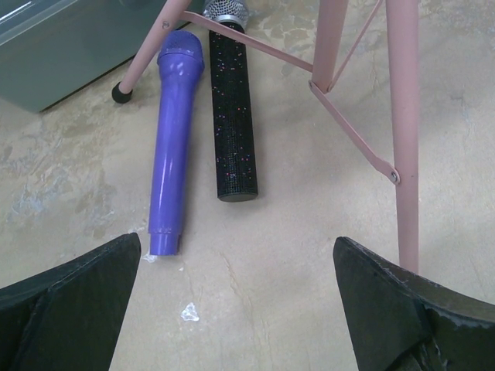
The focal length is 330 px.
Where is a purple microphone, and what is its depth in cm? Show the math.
Position in the image: (172, 147)
Opposite edges: (170, 255), (182, 30)
Apparent span = √((182 - 170)² + (255 - 30)²) = 225 px
Actual span ≈ 23.3 cm
Distance = focal length × actual span / apparent span = 330 × 23.3 / 225 = 34.2 cm
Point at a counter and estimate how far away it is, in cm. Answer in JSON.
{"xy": [21, 201], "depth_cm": 36.3}
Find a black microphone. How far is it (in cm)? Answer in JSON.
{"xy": [232, 116], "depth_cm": 32.4}
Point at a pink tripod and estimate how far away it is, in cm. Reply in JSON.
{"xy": [404, 116], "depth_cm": 17.9}
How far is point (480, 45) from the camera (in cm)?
35.6
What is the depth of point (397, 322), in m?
0.084
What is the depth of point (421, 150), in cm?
33.2
